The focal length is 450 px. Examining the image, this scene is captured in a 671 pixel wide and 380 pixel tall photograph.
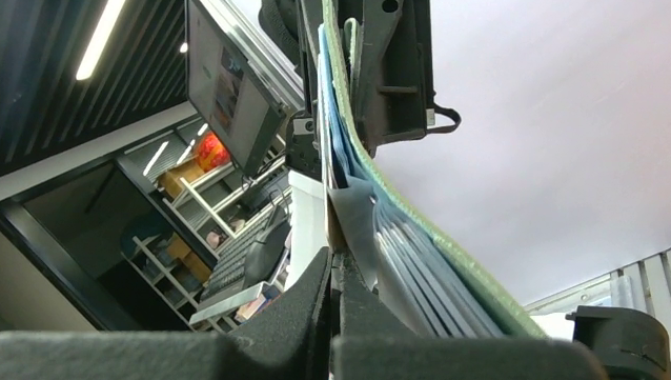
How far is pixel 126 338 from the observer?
0.112 feet

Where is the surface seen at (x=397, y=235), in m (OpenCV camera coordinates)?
(0.017, 0.013, 0.125)

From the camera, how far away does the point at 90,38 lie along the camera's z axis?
3.25 m

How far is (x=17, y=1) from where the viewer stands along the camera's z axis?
2.63 m

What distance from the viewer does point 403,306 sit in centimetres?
12.1

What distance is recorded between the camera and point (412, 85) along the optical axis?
0.23 meters

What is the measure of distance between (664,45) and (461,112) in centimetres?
24.7

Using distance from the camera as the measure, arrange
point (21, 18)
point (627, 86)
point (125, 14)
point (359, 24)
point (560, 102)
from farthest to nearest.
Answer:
point (125, 14), point (21, 18), point (560, 102), point (627, 86), point (359, 24)

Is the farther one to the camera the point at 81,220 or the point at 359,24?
the point at 81,220

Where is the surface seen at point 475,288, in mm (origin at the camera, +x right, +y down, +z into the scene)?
(33, 23, 104)

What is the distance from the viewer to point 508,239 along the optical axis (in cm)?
69.2

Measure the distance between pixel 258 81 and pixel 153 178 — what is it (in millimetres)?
4280

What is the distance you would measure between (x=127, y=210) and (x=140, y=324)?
1.14 meters

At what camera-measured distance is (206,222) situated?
14.593 ft

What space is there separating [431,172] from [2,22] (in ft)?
9.76

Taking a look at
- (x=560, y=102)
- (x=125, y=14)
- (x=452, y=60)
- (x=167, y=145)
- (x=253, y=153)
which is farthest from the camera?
(x=167, y=145)

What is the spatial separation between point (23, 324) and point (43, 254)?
2.135ft

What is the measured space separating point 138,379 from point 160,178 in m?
4.70

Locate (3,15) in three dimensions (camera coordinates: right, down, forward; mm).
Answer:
(-1865, -982, 2631)

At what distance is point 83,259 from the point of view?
412.0 centimetres

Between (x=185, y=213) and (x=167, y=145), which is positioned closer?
(x=185, y=213)

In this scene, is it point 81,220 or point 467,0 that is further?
point 81,220

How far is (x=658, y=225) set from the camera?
58.5 cm
